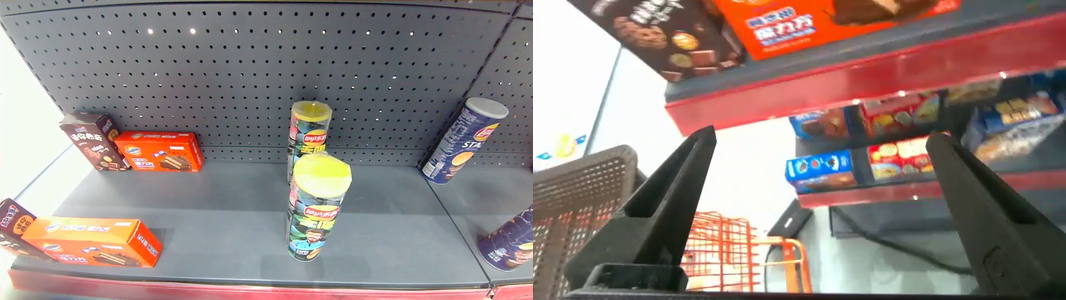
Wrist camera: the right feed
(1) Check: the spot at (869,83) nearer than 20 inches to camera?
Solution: Yes.
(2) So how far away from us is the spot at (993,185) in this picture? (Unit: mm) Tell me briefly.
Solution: The spot at (993,185) sits 91 millimetres from the camera.
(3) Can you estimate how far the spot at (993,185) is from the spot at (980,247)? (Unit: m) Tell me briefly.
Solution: The 3D distance between the spot at (980,247) and the spot at (993,185) comes to 0.021 metres.
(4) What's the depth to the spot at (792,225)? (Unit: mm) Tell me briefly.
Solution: The camera is separated from the spot at (792,225) by 1104 millimetres.
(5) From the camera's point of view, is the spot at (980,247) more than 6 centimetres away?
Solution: Yes.
